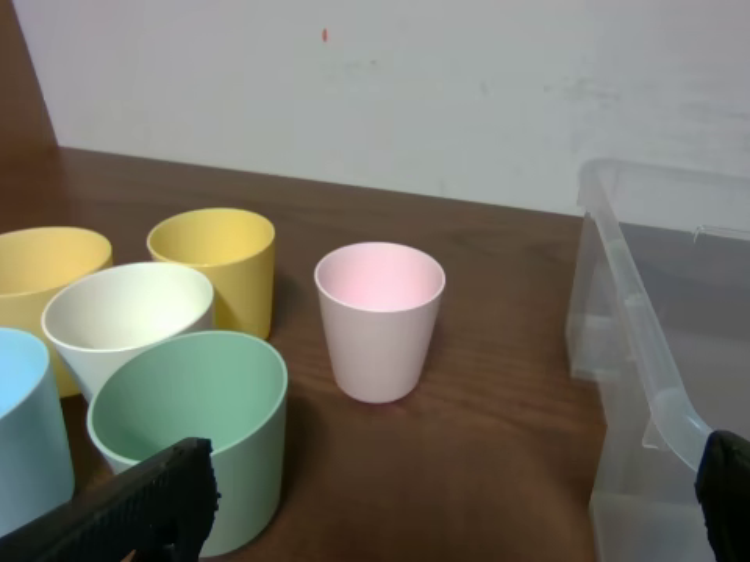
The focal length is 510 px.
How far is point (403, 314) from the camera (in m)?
0.279
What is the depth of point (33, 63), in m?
0.600
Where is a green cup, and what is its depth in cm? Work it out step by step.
Pixel: (199, 387)
Edges: (137, 356), (279, 493)
Size in pixels = √((279 − 137)² + (493 − 356)²) = 197 px
Actual size ≈ 9.3 cm
Distance = focal length × actual size ÷ size in pixels = 510 × 9.3 ÷ 197 = 24.1 cm
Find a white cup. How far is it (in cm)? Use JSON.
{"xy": [139, 303], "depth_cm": 29.1}
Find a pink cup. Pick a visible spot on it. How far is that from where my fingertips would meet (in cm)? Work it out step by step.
Where the fingertips would meet: at (442, 461), depth ≈ 9.5 cm
Pink cup: at (378, 280), depth ≈ 34.2 cm
Forward = object depth − fingertip depth = 34.2 − 9.5 = 24.7 cm
Right of the fingertips ≈ -4.5 cm
Down from the fingertips ≈ -3.5 cm
Total distance = √(forward² + right² + down²) = √(24.7² + (-4.5)² + (-3.5)²) = 25.3 cm
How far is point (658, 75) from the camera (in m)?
0.520
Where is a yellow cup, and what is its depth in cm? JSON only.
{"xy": [8, 272], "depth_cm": 30.3}
